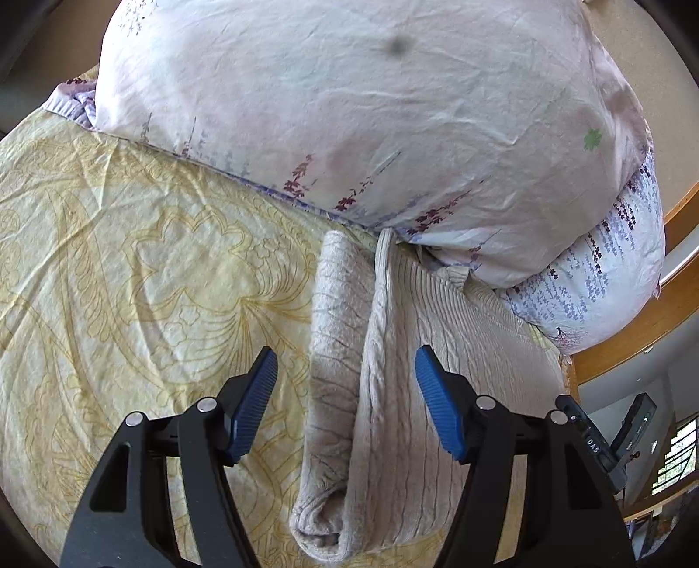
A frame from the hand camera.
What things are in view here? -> I can see pillows with a small floral print, a yellow patterned sheet, a folded cream ribbed knit fabric, and black gripper fingers with blue pads.
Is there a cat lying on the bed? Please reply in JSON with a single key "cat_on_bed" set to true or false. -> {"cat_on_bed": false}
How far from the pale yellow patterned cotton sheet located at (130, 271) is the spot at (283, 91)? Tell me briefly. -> About 12.2 cm apart.
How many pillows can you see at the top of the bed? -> There are two pillows, one lying partly over the other.
